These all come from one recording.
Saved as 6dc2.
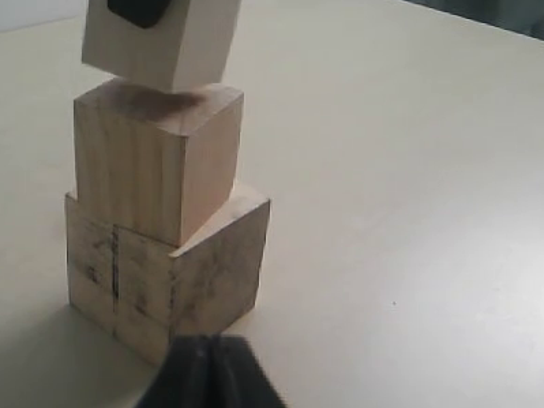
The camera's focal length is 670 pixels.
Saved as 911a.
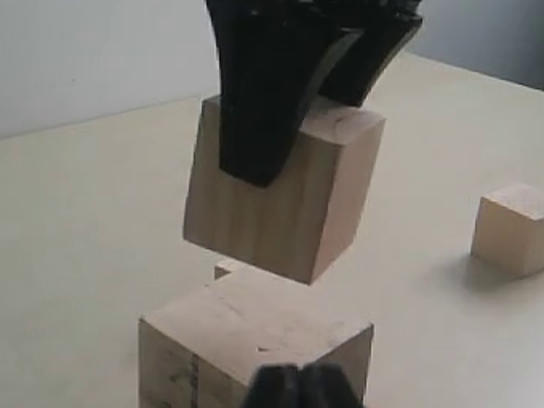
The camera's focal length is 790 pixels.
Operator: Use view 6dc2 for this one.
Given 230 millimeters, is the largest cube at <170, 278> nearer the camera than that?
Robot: no
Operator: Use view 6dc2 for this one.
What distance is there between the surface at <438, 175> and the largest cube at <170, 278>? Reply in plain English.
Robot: I get 321 millimeters.
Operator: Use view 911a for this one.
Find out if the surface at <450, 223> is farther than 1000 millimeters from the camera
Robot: no
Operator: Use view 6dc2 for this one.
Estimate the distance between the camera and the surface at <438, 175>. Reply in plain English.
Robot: 577 millimeters, roughly.
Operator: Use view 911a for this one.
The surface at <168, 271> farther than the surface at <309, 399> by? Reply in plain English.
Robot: By about 458 millimeters.
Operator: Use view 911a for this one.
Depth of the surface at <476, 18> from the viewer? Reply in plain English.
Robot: Maybe 1257 millimeters.
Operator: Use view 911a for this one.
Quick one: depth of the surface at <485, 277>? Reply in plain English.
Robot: It's roughly 574 millimeters from the lens.
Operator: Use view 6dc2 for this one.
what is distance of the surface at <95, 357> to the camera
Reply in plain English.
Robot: 360 millimeters.
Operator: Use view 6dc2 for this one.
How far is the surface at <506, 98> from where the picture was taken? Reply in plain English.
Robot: It's 732 millimeters away.
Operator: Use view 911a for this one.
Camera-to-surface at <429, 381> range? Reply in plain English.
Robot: About 462 millimeters.
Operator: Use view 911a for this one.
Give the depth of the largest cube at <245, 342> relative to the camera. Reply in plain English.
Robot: I'd say 356 millimeters.
